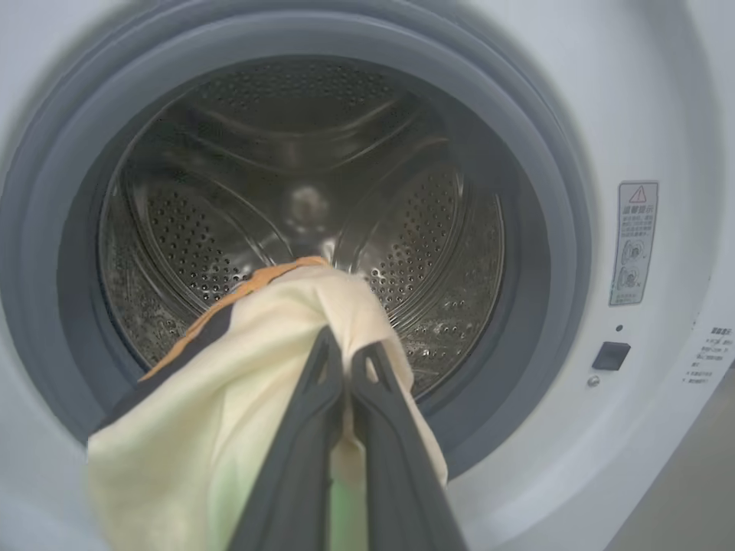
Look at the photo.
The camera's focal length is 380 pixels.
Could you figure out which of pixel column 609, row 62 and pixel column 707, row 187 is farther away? pixel column 707, row 187
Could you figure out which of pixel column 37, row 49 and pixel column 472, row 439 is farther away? pixel column 472, row 439
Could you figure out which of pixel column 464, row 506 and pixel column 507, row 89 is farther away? pixel column 464, row 506
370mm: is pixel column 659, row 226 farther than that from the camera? nope
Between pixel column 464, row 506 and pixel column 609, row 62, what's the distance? 293mm
